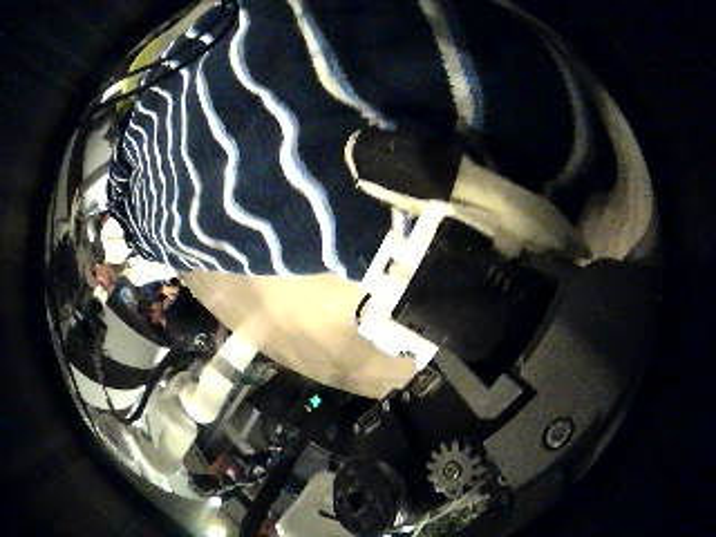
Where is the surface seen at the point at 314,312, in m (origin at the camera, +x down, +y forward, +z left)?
(0.037, 0.125, 0.029)

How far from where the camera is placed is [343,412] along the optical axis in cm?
36.9

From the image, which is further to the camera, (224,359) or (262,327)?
(224,359)

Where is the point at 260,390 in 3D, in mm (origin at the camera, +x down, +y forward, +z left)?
(391, 404, 282)

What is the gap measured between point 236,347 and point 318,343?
1.279ft

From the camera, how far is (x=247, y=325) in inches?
9.17

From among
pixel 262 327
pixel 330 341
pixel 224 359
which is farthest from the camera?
pixel 224 359

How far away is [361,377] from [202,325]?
1.651 meters

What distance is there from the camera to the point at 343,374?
19.6 centimetres

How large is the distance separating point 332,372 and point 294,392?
35.0 centimetres

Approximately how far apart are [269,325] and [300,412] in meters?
0.337

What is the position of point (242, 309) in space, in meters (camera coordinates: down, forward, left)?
(0.061, 0.196, 0.145)

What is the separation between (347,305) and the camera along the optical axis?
10.5cm

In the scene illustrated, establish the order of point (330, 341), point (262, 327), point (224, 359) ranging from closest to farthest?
1. point (330, 341)
2. point (262, 327)
3. point (224, 359)

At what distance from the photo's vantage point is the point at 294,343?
18.8cm

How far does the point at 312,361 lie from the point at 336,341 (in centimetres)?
10.0

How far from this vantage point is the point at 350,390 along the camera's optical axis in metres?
0.243

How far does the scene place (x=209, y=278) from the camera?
7.48 inches

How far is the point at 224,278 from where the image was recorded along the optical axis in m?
0.163

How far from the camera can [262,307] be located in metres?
0.161

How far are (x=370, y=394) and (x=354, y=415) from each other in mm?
254

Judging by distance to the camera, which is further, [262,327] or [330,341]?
[262,327]
